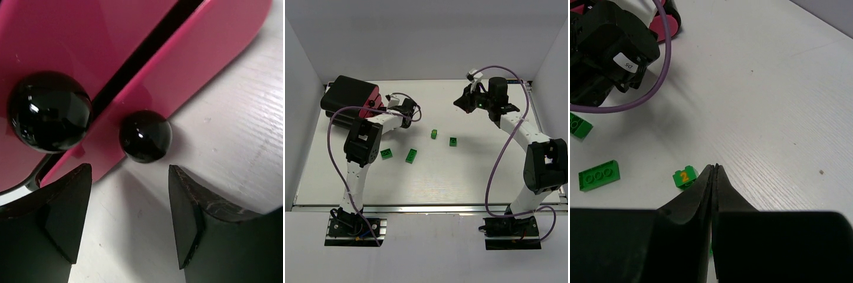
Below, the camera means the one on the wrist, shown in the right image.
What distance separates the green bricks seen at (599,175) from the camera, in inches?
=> The depth is 14.7 in.
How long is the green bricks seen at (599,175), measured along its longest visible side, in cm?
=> Around 6.8 cm, longest side.
